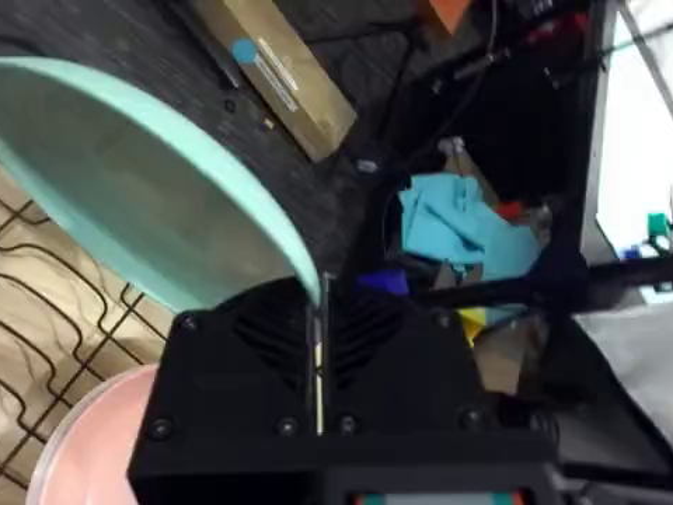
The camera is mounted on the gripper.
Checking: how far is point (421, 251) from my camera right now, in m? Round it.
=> ~1.68 metres.
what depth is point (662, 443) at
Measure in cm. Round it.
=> ~142 centimetres.
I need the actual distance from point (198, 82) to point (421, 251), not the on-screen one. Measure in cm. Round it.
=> ~88 centimetres.
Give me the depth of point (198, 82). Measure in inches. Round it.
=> ~62 inches.
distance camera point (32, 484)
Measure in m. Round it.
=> ~0.30 metres.
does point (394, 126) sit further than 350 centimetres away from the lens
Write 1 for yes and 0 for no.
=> 0
